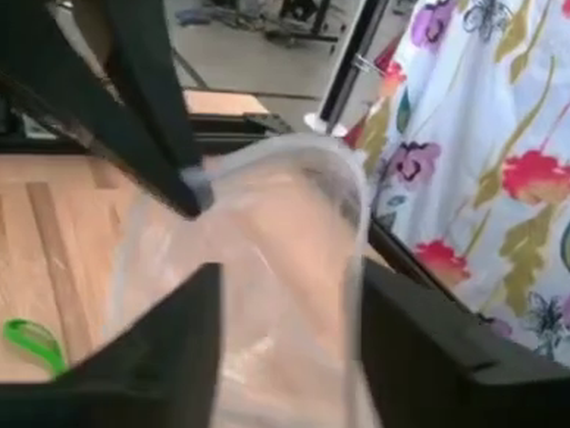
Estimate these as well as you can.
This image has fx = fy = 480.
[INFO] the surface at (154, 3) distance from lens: 4.6 inches.
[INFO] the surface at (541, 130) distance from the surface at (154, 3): 48.4 inches.
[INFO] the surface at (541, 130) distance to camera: 45.8 inches.
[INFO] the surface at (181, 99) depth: 4.9 inches.
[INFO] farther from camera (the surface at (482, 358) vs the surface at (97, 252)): The surface at (97, 252).
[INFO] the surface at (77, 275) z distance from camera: 14.3 inches.
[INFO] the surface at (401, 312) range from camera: 3.1 inches.
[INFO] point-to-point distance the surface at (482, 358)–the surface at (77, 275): 13.9 inches.
